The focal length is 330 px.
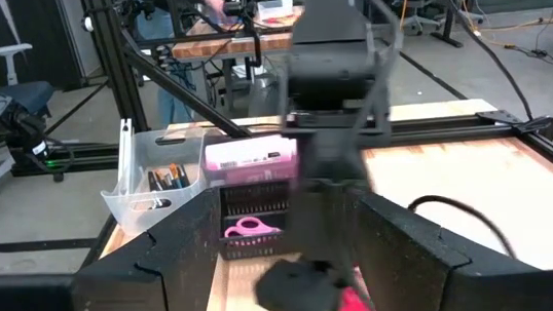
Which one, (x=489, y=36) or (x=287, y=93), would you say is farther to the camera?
(x=489, y=36)

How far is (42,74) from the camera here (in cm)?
347.4

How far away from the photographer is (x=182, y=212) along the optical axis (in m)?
0.08

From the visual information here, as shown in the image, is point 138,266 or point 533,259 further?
point 533,259

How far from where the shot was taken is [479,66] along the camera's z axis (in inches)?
126.32

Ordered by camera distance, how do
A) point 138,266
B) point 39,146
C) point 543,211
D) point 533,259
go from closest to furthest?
point 138,266 < point 533,259 < point 543,211 < point 39,146

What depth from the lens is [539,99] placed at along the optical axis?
254.2 centimetres

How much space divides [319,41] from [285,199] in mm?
295

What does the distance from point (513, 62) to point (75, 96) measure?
177.83 inches

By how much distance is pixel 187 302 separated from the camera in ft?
0.24

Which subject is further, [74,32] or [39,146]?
[74,32]

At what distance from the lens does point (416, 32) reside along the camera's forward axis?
4.35 meters

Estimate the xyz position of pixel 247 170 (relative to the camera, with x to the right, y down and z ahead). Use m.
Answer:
(-0.046, 0.023, 0.514)

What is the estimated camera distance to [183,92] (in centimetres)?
59.6

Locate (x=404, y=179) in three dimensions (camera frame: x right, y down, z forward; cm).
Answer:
(21.3, 3.9, 57.1)

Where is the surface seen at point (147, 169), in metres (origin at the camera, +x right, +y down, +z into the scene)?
(-0.242, 0.027, 0.614)

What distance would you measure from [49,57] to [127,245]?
4.28 meters

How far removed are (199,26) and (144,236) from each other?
1.93m

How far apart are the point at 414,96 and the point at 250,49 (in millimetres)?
1710

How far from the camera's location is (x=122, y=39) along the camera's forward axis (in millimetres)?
547

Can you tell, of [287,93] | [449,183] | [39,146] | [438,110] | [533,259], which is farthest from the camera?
[438,110]

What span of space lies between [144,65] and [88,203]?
172.2 centimetres

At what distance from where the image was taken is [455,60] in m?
3.41
